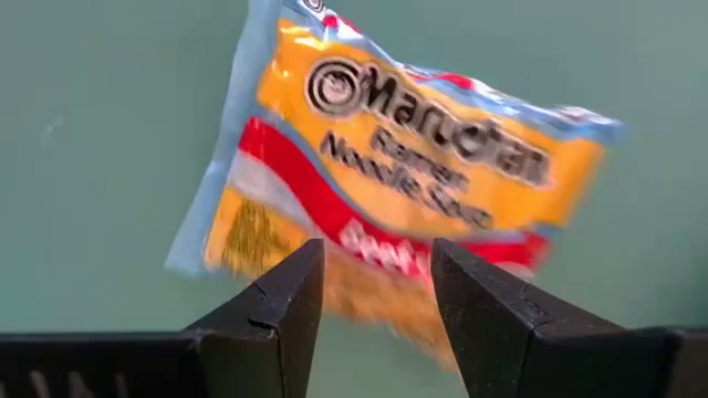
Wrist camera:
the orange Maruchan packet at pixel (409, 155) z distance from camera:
12 cm
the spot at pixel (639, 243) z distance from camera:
15 cm
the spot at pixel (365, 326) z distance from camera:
17 cm
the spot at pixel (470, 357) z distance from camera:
8 cm
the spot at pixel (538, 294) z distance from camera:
7 cm
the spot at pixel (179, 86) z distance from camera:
17 cm
